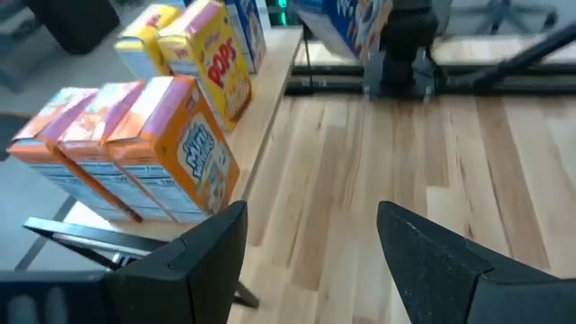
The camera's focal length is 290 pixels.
Q: Hey, quick one: is the orange cereal box seen at [86, 133] or the blue cereal box seen at [345, 22] closer to the gripper's fingertips?
Options: the blue cereal box | the orange cereal box
A: the orange cereal box
Q: Going by the photo, to move the yellow cereal box seen at [196, 40] to where the orange cereal box seen at [86, 133] is, would you go right or left?
Options: right | left
A: left
Q: Does pushing the gripper 40 cm ahead make its fingertips undershoot the yellow cereal box seen at [196, 40]?
Options: No | Yes
A: No
Q: To reach the orange cereal box seen at [86, 133], which vertical direction in the picture must the yellow cereal box seen at [196, 40] travel?
Options: down | up
A: down
